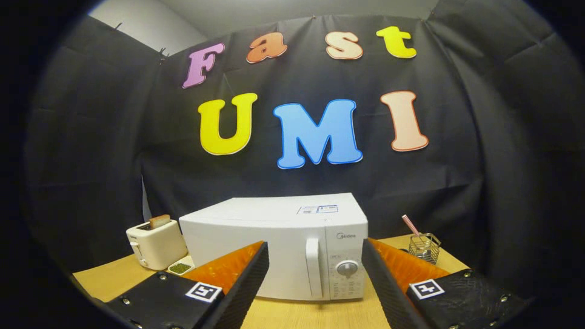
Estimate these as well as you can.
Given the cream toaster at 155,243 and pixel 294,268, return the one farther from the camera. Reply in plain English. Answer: I think the cream toaster at 155,243.
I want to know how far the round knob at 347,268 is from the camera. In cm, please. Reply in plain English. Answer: Somewhere near 29.7 centimetres.
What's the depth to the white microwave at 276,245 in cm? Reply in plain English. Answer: Maybe 32.3 centimetres.
